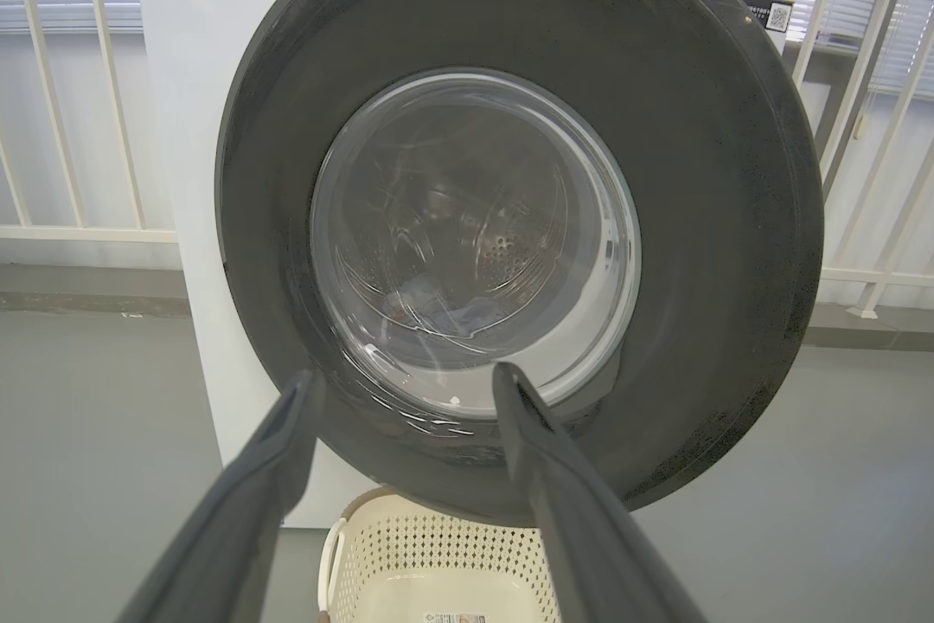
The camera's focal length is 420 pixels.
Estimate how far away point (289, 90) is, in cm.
35.5
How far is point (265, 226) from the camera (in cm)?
41.1
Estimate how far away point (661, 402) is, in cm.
31.2
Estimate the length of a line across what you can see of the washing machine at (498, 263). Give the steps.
Real size ~ 52.7 cm
Endpoints: (183, 263), (819, 263)
Apparent size = 819 - 183 = 636 px
